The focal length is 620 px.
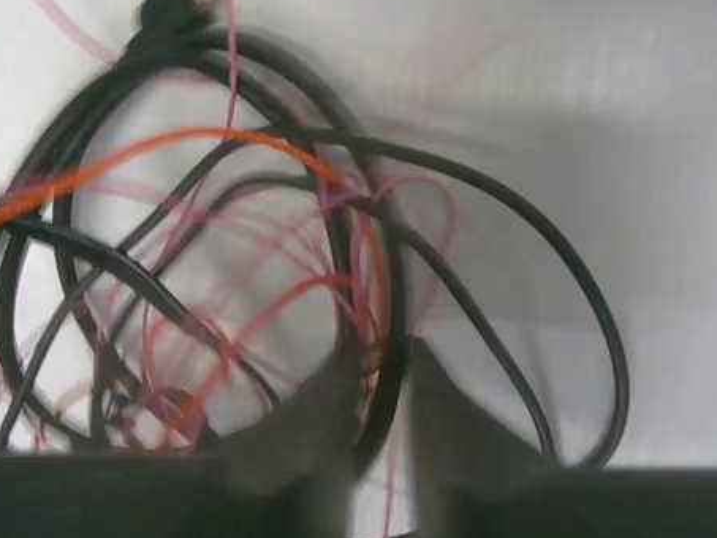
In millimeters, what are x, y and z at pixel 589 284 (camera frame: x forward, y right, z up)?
(135, 52, -3)

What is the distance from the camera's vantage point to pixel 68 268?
0.648 ft

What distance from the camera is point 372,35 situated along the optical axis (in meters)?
0.147

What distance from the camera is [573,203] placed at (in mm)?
136

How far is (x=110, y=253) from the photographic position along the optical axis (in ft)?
0.563

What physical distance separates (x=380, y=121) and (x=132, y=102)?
3.01 inches

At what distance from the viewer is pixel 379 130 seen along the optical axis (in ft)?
0.501

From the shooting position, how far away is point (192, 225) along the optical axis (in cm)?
18.2

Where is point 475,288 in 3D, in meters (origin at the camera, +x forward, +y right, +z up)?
(0.152, 0.029, -0.005)

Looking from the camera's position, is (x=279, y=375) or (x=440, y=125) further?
(x=279, y=375)

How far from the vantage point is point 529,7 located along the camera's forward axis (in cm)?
12.9

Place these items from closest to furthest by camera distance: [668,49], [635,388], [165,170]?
[668,49] < [635,388] < [165,170]

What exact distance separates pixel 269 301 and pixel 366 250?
0.038 m

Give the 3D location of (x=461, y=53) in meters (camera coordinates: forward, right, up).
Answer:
(0.139, 0.023, 0.048)

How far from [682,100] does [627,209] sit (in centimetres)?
2.4

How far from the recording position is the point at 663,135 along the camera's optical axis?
0.406ft

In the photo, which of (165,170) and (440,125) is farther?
(165,170)

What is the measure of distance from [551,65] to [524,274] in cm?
4.7

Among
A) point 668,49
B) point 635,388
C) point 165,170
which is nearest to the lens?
point 668,49

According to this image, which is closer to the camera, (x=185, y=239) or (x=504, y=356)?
(x=504, y=356)

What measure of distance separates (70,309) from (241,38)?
0.334 ft

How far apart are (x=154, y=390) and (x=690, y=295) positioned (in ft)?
0.511

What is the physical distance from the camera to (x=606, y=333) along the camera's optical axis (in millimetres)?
137
